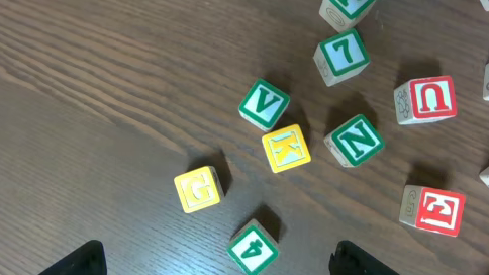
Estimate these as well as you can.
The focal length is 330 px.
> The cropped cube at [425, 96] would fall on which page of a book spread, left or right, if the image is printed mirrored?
Left
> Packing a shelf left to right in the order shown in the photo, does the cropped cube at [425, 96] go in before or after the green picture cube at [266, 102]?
After
